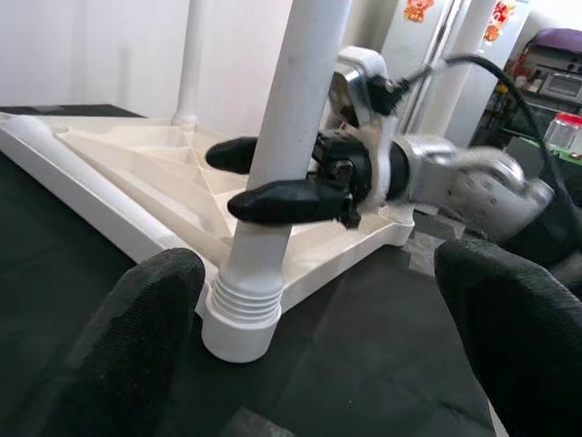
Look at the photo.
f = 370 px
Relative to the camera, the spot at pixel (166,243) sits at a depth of 31.8 centimeters.
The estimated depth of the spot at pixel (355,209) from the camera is 25.8 centimeters.
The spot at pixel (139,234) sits 32.7 centimeters from the camera.
